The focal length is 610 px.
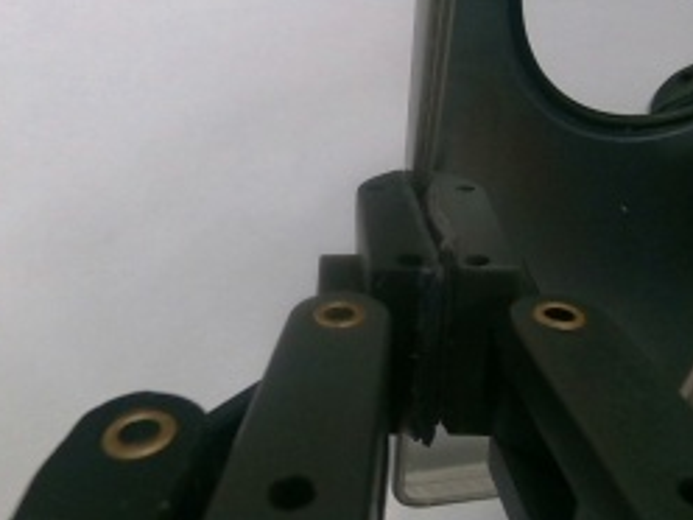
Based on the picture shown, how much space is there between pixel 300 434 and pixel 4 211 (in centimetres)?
23.7

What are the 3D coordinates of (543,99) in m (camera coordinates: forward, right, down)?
(0.113, 0.037, -0.030)

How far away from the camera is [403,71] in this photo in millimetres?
337

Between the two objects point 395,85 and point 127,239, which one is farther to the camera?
point 395,85

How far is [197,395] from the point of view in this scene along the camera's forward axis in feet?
0.720

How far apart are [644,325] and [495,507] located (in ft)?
0.320

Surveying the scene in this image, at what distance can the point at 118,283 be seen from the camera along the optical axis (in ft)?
0.789

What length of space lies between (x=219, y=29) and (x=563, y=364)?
12.35 inches

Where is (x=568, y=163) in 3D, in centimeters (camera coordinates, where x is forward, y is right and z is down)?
(12.1, 4.5, -1.9)

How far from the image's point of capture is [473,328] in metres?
0.087

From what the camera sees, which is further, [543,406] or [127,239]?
[127,239]

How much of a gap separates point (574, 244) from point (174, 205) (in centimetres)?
18.2

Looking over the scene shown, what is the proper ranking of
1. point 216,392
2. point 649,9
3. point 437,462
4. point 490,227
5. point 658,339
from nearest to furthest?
point 490,227
point 437,462
point 658,339
point 216,392
point 649,9

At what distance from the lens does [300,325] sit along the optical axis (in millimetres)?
77

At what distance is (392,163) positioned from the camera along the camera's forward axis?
29.6 cm

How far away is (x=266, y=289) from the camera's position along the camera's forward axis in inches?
9.79

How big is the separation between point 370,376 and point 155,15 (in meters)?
0.319

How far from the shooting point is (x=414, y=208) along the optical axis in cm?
10.6

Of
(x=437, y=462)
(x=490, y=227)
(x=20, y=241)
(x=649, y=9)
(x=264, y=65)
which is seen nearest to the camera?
(x=490, y=227)

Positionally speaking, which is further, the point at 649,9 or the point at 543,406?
the point at 649,9

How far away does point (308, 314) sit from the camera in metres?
0.080

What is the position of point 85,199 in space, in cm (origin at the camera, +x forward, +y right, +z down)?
(26.0, -10.9, -2.5)

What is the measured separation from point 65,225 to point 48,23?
5.12 inches
